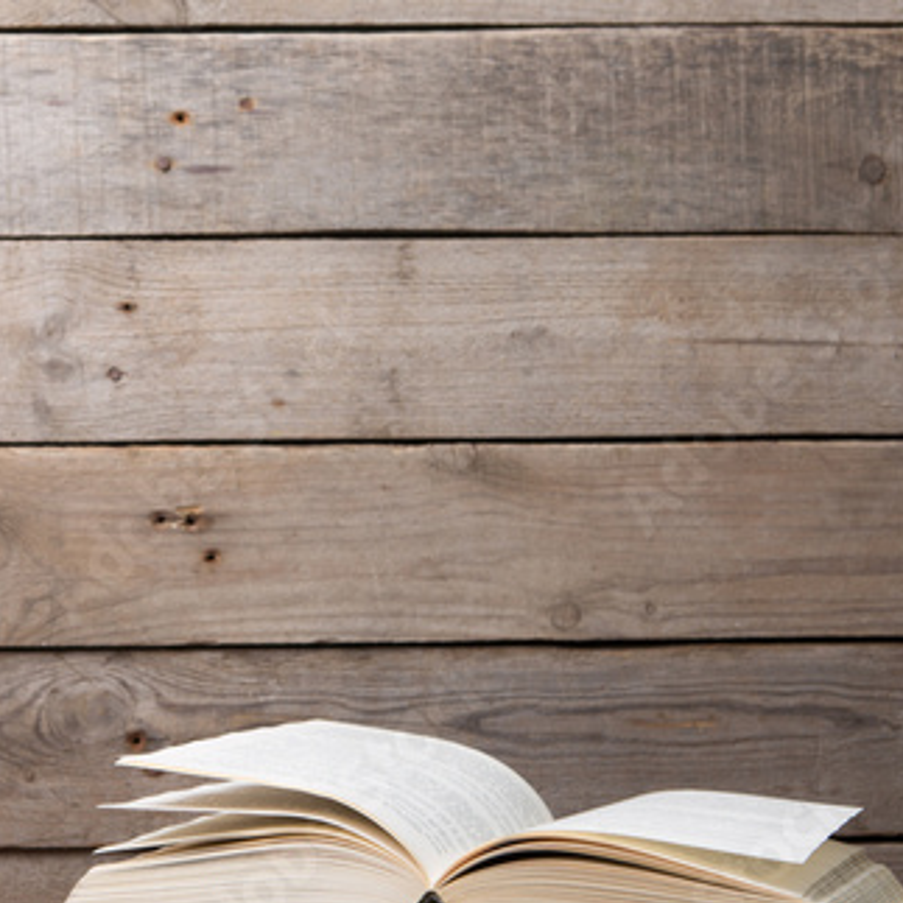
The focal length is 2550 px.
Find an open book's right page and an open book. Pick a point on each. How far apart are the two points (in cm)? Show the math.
Open book's right page: at (717, 823), depth ≈ 90.2 cm
Open book: at (471, 854), depth ≈ 88.6 cm
Gap in the image plane ≈ 8.9 cm
Depth gap = 90.2 - 88.6 = 1.6 cm
Straight-line distance = √(gap in the image plane² + depth gap²) = √(8.9² + 1.6²) = 9.0 cm
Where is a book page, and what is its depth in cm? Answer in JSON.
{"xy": [376, 781], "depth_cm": 93.3}
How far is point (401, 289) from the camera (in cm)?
117.7
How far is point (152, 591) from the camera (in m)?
1.174
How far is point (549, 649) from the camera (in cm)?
117.6
